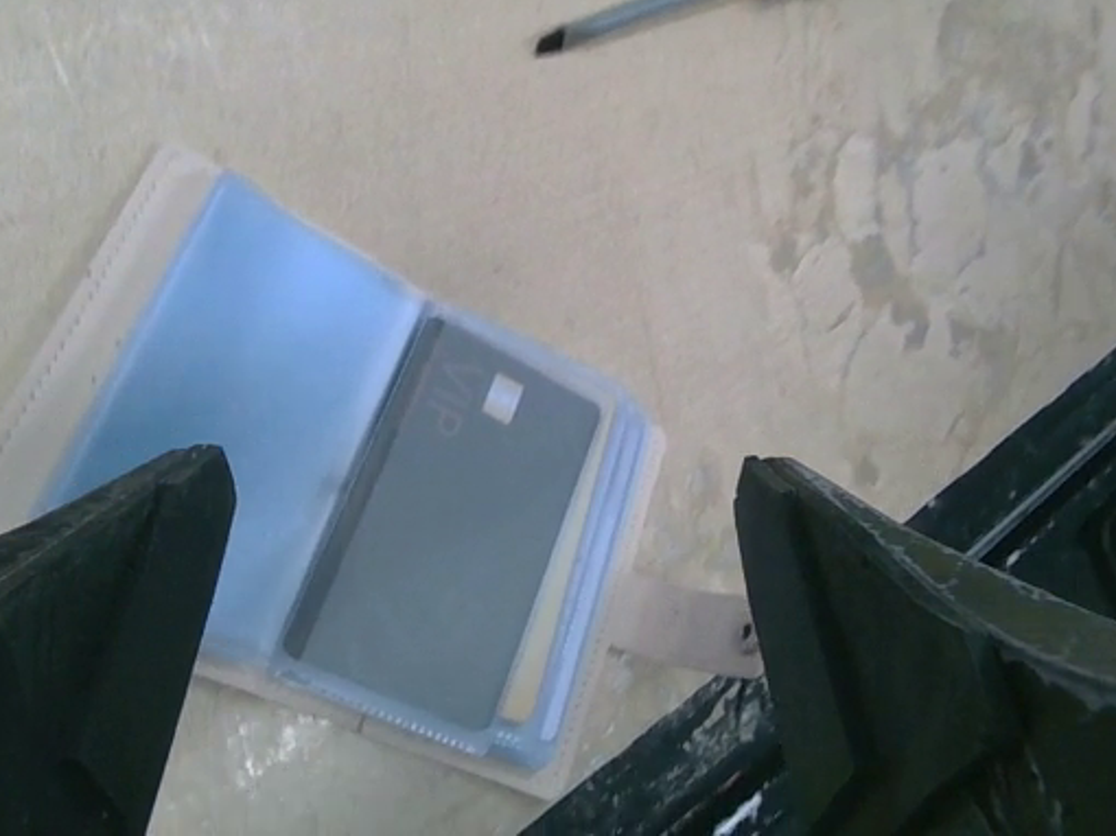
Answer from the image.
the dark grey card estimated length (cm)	8.4
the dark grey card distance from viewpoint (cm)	21.6
